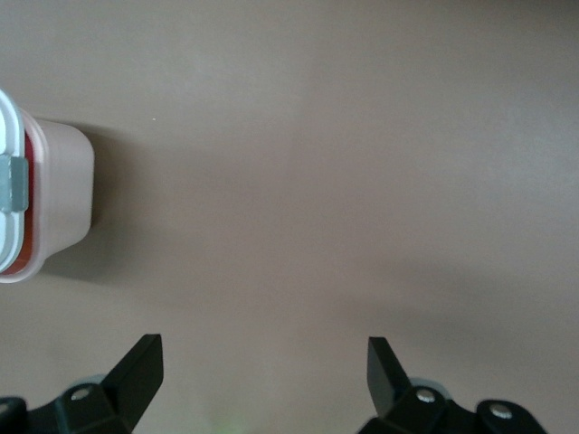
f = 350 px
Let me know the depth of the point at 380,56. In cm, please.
50.3 centimetres.

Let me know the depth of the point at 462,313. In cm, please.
55.4 centimetres.

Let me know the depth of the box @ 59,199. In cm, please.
45.8 centimetres.

